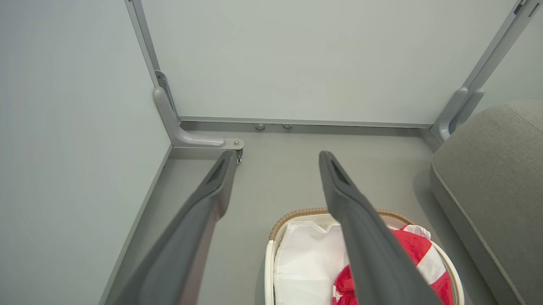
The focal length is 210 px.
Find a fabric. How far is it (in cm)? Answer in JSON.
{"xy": [487, 164], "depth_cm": 40.5}
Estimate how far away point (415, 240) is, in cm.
33.8
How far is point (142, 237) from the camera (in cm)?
48.0
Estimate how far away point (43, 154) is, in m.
0.232
